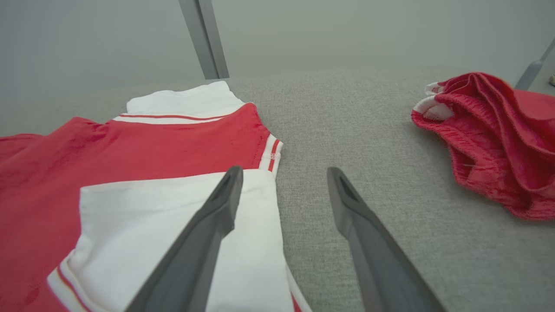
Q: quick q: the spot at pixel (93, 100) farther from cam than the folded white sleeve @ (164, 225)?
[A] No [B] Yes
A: B
